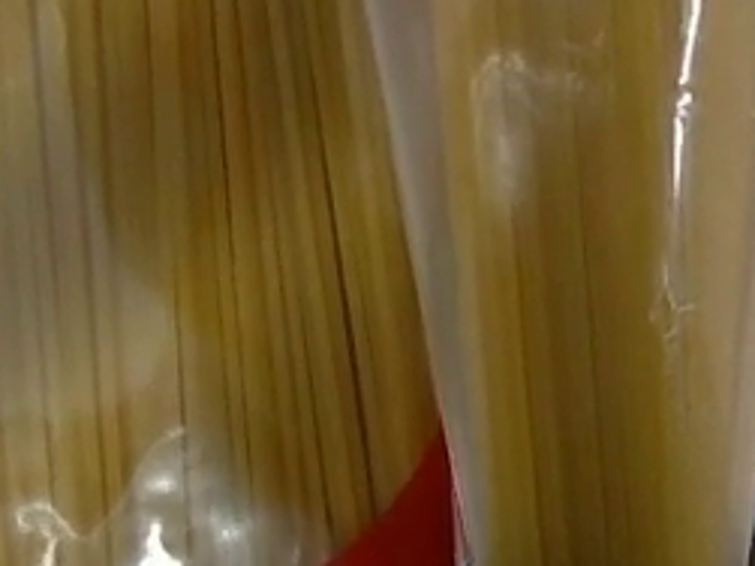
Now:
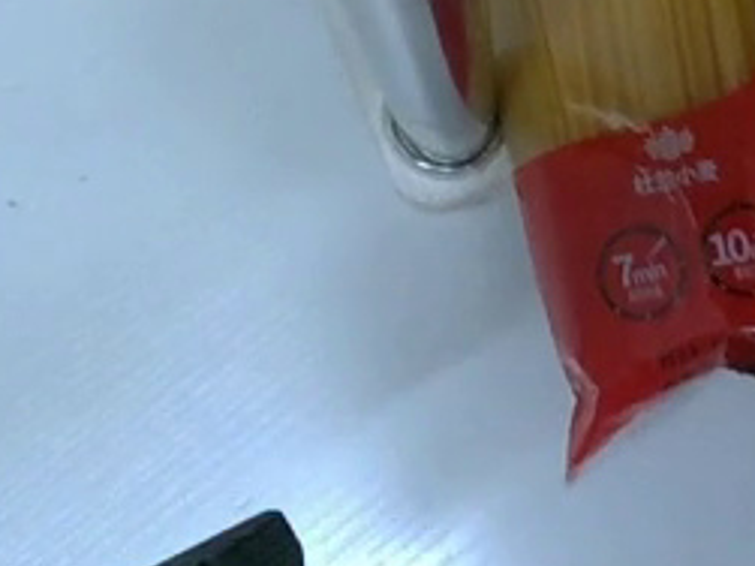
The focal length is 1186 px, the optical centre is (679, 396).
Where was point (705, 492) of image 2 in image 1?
out of view
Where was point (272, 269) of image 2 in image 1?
out of view
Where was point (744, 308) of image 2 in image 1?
out of view
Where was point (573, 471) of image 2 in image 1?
out of view
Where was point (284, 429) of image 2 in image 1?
out of view
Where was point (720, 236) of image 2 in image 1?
out of view
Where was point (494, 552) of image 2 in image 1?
out of view
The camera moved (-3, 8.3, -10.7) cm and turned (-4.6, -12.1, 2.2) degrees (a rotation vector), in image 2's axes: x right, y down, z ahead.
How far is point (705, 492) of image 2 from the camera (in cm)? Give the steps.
Match in image 1: out of view, so can't triangulate
Depth by eye ≈ 37.6 cm
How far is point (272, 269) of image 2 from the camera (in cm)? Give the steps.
Match in image 1: out of view, so can't triangulate
Depth by eye ≈ 35.8 cm
